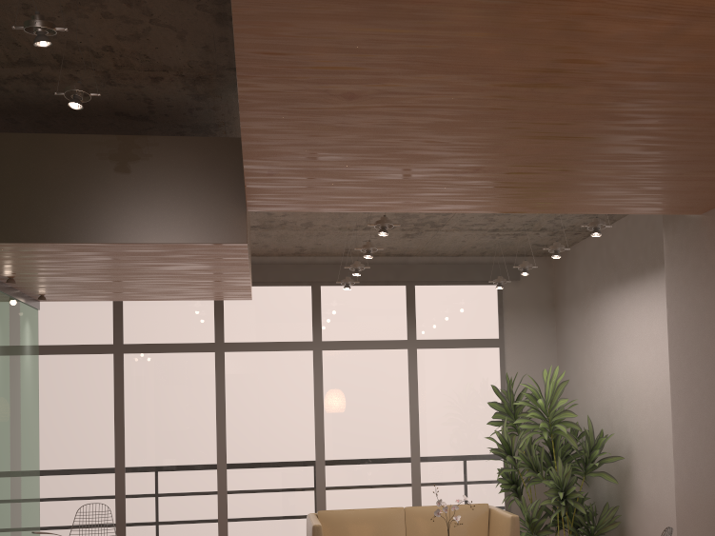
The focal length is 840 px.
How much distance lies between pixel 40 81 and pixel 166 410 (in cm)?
485

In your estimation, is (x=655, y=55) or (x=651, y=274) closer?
(x=655, y=55)

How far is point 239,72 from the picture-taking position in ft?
9.18

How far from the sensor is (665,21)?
8.17ft

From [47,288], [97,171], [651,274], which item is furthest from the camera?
[651,274]

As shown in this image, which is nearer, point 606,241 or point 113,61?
point 113,61

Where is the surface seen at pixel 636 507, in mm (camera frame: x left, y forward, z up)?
(-2450, 7113, -2095)

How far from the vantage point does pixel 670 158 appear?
12.4ft

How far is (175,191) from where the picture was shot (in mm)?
4548

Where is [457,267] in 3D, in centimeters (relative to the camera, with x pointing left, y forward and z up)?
(-109, 918, 1)

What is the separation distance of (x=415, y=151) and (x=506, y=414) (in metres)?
5.57

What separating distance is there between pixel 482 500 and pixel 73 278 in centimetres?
518

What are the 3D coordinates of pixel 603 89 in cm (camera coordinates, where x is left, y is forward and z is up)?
(-85, 298, 61)

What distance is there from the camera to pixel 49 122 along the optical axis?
16.3 feet

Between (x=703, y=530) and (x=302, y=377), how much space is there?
16.1 ft

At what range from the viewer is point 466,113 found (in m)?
3.19

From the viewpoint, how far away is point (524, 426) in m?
7.36

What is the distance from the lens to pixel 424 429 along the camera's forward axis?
887cm

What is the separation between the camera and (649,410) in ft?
22.7

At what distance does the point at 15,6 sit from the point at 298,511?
20.2 ft

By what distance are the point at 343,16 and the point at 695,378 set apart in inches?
134

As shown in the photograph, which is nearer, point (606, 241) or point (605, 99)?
point (605, 99)

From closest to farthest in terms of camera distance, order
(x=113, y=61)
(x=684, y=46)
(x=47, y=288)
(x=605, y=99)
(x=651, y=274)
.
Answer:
(x=684, y=46) → (x=605, y=99) → (x=113, y=61) → (x=47, y=288) → (x=651, y=274)
